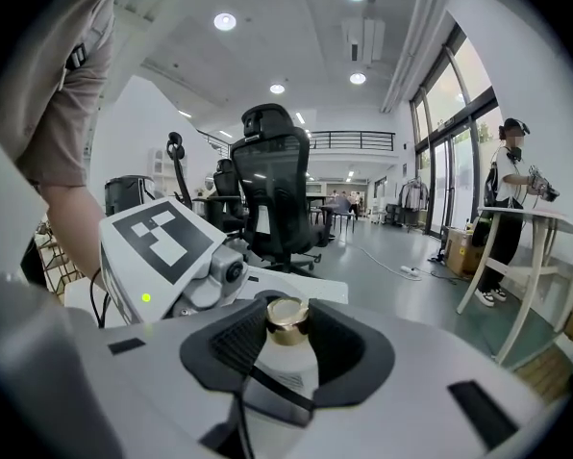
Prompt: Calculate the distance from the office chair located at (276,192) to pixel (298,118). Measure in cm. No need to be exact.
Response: The distance is about 662 cm.

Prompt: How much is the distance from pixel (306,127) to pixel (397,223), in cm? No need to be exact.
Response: They're about 539 cm apart.

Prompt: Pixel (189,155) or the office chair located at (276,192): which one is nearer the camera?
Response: The office chair located at (276,192) is in front.

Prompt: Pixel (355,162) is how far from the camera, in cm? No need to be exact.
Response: It's 524 cm away.

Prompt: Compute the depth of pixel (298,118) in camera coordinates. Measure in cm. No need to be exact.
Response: The depth is 547 cm.

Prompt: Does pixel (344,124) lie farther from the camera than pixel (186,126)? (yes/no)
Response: yes

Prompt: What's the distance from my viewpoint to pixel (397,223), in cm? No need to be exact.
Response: I'd say 412 cm.

